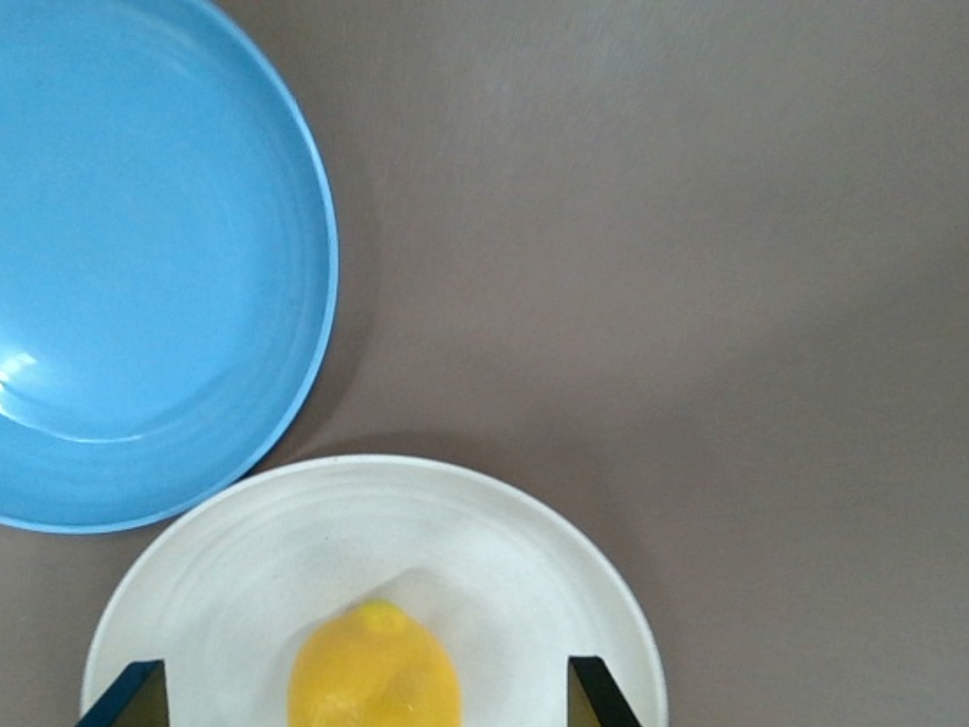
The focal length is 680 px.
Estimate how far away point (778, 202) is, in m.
0.251
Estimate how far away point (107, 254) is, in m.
0.247
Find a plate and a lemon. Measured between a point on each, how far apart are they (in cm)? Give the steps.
Plate: pixel (549, 570), depth ≈ 25.3 cm
Lemon: pixel (375, 719), depth ≈ 23.3 cm
Gap across the image ≈ 7.9 cm
Depth gap = 25.3 - 23.3 = 2.0 cm
Straight-line distance = √(gap across the image² + depth gap²) = √(7.9² + 2.0²) = 8.1 cm
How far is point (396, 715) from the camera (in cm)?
23.6
